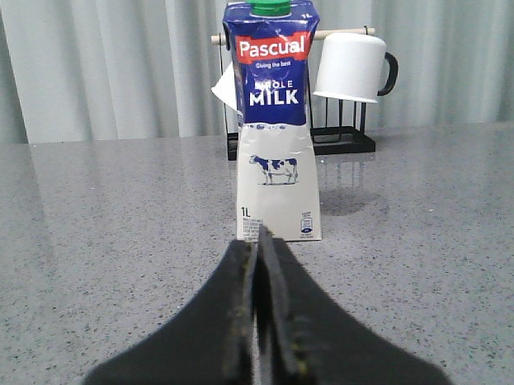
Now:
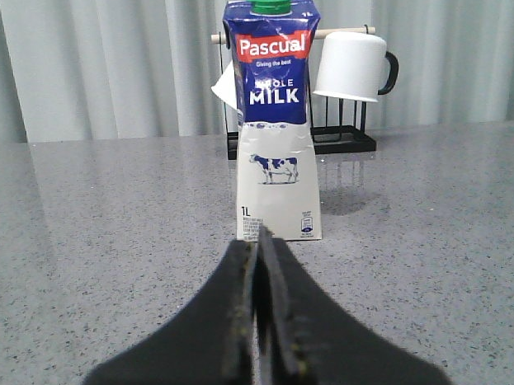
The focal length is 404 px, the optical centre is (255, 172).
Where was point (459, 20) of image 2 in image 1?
[459, 21]
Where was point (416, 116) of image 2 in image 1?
[415, 117]
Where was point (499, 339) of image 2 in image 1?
[498, 339]
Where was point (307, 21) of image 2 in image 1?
[306, 22]
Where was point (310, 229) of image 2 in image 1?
[310, 230]
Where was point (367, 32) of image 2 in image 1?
[367, 33]
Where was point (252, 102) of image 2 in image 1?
[252, 103]
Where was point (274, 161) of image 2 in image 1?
[274, 162]
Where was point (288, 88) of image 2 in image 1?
[288, 89]
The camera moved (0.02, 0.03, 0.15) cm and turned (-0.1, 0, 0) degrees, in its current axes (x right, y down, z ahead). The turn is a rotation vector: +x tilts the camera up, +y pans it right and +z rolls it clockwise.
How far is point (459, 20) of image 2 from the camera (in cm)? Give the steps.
In image 1: (459, 21)
Lens distortion: small
Corrected for the turn = (459, 21) rotated by (0.1, 0, 0) degrees = (459, 20)
Shift in x = 459 − 459 = 0 px, too small to triangulate
Estimated depth ≈ 73.6 cm
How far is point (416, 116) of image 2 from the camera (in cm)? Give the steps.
In image 1: (415, 117)
Lens distortion: small
Corrected for the turn = (415, 117) rotated by (0.1, 0, 0) degrees = (415, 116)
Shift in x = 415 − 416 = -1 px, too small to triangulate
Estimated depth ≈ 78.4 cm
